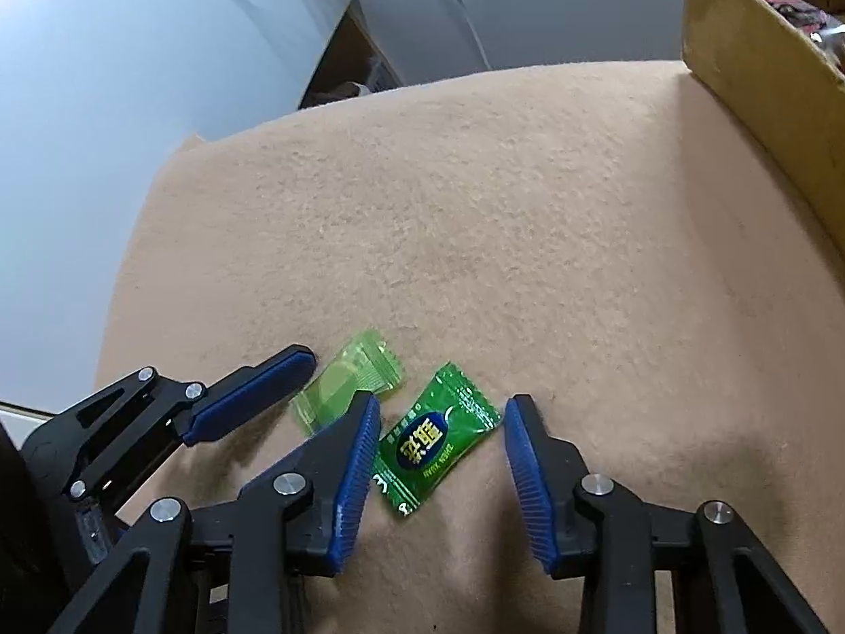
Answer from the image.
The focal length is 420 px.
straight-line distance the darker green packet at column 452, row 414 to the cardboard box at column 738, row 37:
169 mm
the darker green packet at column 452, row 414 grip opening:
23 mm
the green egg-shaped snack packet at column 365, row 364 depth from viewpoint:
148 mm
